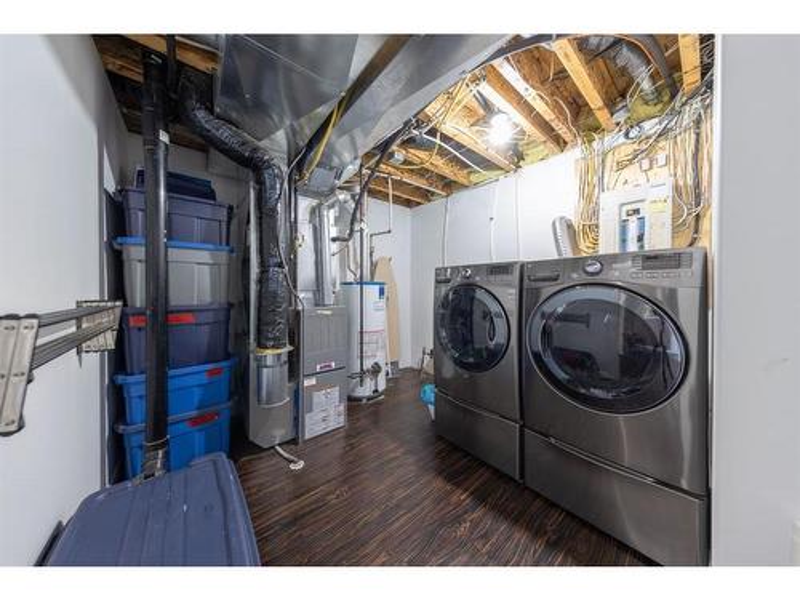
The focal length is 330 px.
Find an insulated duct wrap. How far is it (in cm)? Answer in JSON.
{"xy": [266, 212], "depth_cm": 178.3}
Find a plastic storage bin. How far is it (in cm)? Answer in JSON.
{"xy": [164, 522], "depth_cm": 100.2}
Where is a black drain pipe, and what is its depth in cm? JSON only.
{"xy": [156, 261], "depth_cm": 149.2}
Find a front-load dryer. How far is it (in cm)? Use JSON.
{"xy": [620, 396], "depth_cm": 135.8}
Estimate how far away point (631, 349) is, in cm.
135.1
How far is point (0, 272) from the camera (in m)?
0.825
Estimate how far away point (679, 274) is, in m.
1.223
